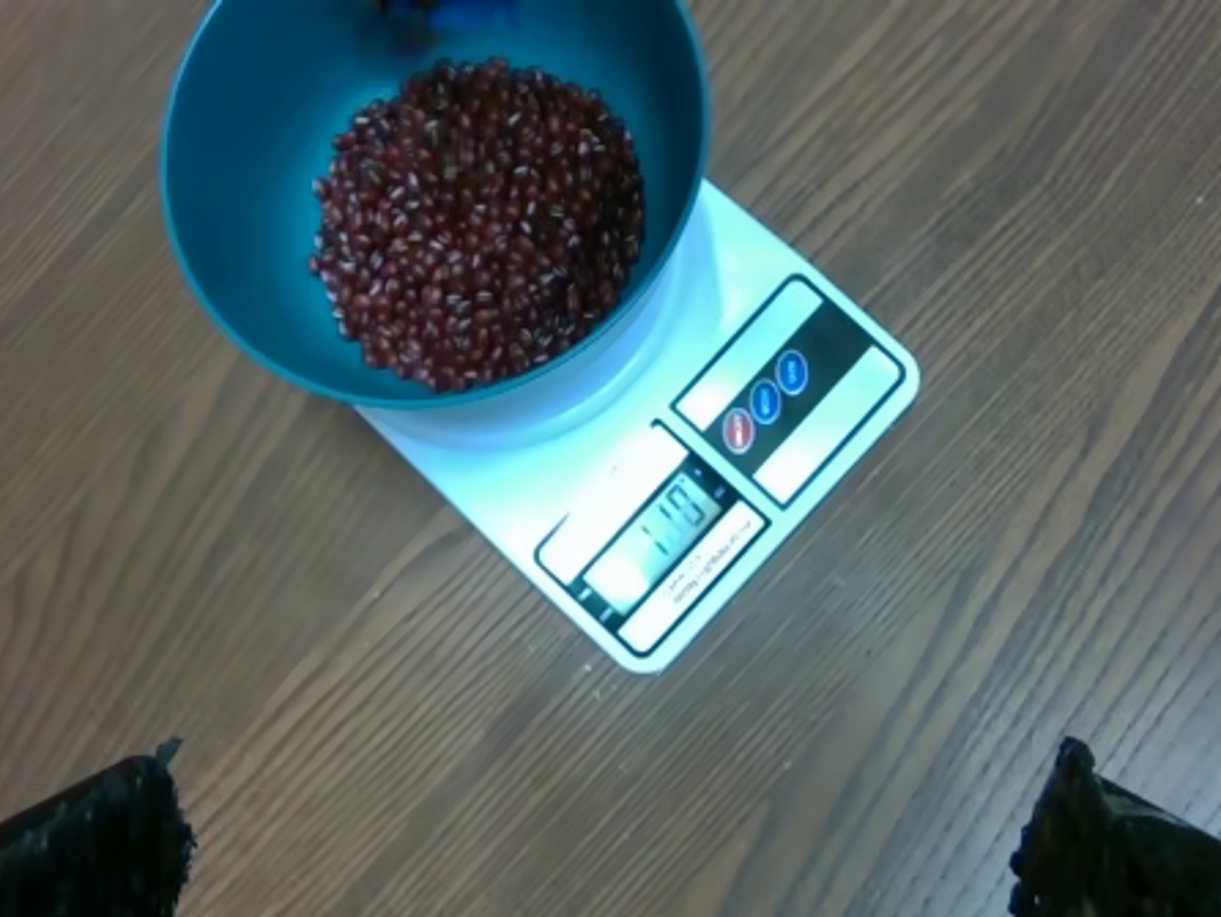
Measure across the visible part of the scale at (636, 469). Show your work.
Physical span ~ 15.2 cm
Opposite edges: (502, 549), (792, 251)
Span in pixels = sqrt((792 - 502)**2 + (549 - 251)**2) = 416 px
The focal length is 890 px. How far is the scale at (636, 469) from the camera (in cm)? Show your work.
Distance = focal length * physical span / span in pixels = 890 * 15.2 / 416 = 32.5 cm
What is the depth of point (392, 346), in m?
0.31
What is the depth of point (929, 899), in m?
0.31
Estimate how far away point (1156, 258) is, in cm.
32.9
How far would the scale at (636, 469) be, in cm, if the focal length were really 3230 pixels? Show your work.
Distance = focal length * physical span / span in pixels = 3230 * 15.2 / 416 = 118.0 cm
